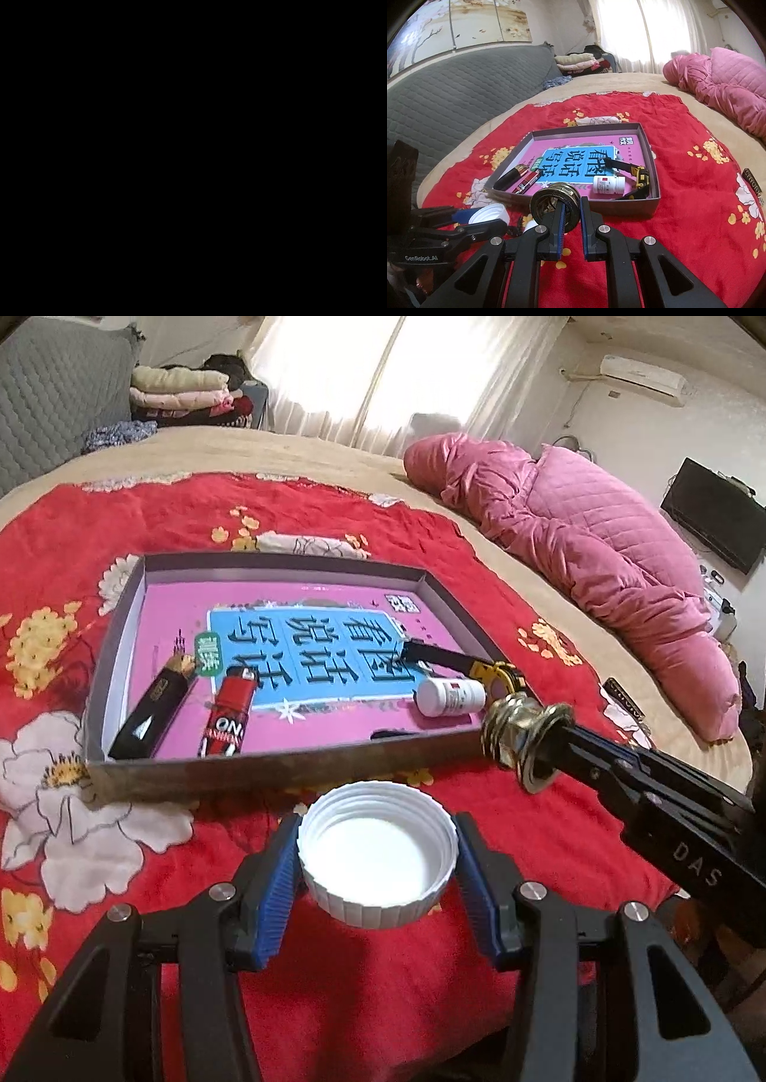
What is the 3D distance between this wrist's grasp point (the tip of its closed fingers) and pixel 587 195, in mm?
98

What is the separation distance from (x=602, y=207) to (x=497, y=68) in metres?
1.18

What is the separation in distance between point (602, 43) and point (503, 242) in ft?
9.81

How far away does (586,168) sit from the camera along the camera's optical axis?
0.903ft

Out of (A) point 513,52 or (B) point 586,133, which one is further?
(A) point 513,52

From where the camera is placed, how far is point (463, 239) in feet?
0.27

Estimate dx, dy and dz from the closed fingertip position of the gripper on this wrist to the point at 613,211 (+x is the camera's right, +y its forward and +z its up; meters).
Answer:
(0.052, 0.051, -0.027)

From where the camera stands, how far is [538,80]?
1.28 metres

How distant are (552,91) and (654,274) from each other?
1.22 meters

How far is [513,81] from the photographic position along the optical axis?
0.99m

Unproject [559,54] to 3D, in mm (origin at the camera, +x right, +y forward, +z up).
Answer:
(-241, 2086, 1927)

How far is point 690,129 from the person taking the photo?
311mm

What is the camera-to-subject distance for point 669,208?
168 mm

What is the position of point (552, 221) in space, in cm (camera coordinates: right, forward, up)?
(-1.4, 8.8, -3.8)

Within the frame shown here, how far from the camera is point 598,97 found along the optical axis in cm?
60.2

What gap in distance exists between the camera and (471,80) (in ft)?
2.13

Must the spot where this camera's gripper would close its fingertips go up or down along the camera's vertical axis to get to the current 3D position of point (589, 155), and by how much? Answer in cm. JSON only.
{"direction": "up", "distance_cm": 5.1}

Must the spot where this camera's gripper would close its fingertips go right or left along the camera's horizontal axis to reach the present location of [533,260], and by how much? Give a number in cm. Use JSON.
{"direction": "left", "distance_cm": 2.0}

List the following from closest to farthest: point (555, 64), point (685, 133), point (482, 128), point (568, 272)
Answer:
1. point (568, 272)
2. point (685, 133)
3. point (482, 128)
4. point (555, 64)

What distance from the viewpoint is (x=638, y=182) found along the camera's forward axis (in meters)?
0.17

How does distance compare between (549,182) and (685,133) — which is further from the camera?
(685,133)

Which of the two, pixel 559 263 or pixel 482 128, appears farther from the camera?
pixel 482 128

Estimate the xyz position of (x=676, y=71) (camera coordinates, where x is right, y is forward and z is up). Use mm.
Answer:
(671, 635, 597)

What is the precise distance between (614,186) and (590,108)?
384 millimetres

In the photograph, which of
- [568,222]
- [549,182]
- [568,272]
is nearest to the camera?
[568,222]

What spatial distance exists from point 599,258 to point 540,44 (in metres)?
2.37

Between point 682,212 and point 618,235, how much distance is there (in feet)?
0.51
